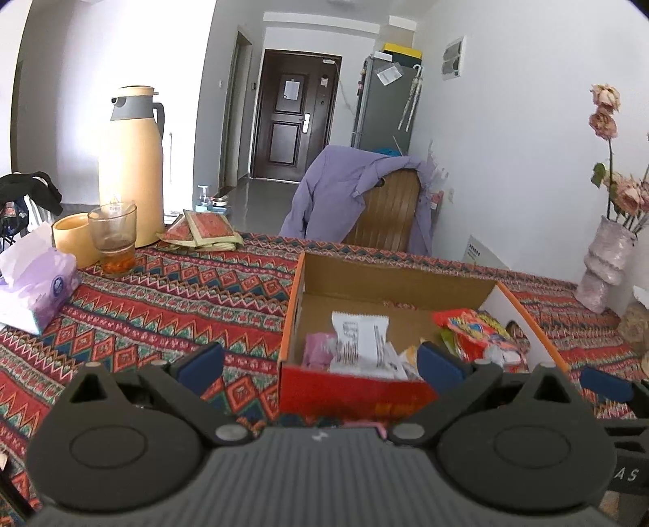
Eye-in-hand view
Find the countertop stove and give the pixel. I don't see the countertop stove anywhere in the frame.
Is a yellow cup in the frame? Yep.
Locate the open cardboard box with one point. (292,307)
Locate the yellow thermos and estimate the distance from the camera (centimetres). (132,166), 44.8 cm
